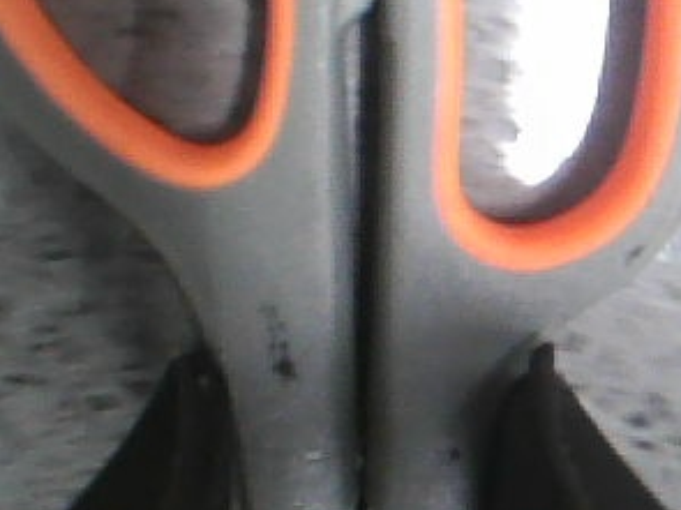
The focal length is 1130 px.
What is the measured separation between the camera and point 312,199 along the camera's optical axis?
11.4cm

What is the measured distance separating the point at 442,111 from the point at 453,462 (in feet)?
0.122

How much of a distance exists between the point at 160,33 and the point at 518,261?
0.146ft

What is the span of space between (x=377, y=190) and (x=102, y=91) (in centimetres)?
2.9

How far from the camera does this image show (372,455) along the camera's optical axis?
12.3 centimetres

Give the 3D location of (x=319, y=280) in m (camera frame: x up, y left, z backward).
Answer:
(-0.003, 0.002, -0.116)

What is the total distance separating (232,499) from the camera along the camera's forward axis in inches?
4.14

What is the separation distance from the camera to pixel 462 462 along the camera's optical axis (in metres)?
0.122

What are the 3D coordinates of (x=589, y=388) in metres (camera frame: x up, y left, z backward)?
(-0.015, -0.028, -0.131)

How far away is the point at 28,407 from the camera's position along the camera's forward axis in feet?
0.425

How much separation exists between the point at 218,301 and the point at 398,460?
0.025 metres

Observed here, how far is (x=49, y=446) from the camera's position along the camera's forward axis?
0.429ft

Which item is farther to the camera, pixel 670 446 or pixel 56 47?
pixel 670 446

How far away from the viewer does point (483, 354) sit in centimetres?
11.8

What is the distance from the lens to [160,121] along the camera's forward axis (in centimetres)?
12.1

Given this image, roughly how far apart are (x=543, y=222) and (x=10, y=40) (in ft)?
0.188

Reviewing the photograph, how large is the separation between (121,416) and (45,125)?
1.39 inches

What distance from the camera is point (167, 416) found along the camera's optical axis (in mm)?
102

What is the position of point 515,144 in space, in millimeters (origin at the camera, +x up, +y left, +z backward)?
(12, -19, -123)
